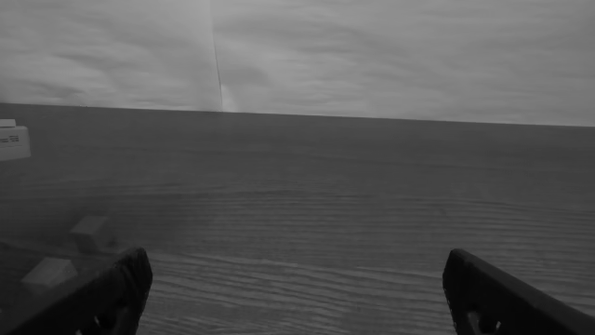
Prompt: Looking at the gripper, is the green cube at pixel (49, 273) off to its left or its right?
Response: Left, as far as I can tell.

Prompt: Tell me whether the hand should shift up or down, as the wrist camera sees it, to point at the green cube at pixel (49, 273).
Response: Down from the camera's view.

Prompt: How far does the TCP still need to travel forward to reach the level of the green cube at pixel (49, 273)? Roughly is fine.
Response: 12 cm ahead.

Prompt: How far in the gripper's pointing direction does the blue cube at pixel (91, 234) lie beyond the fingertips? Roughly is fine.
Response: 17 cm or so.

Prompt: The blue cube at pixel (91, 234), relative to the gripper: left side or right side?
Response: The blue cube at pixel (91, 234)? left.

